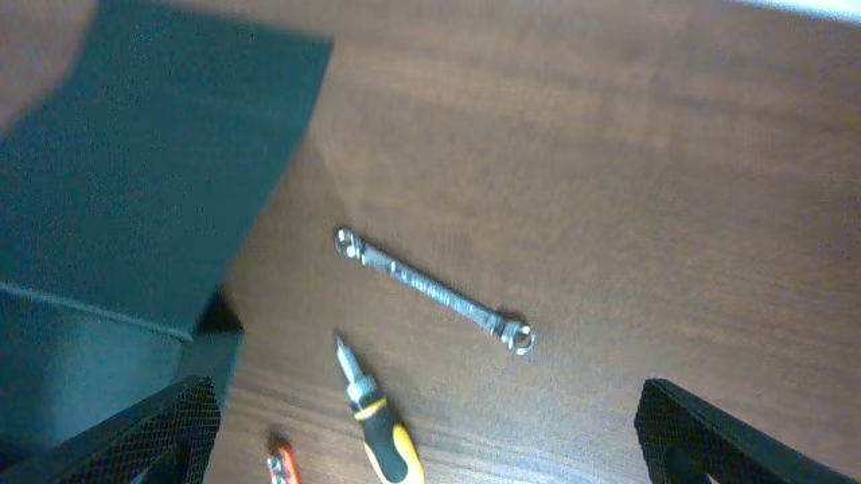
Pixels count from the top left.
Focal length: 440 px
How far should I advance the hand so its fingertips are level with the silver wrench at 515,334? 19.9 cm
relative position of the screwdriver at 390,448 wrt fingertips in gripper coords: Left: 2.5 cm, down: 17.7 cm, forward: 13.5 cm
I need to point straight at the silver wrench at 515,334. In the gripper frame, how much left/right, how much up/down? Right: 6.6 cm, down: 13.0 cm
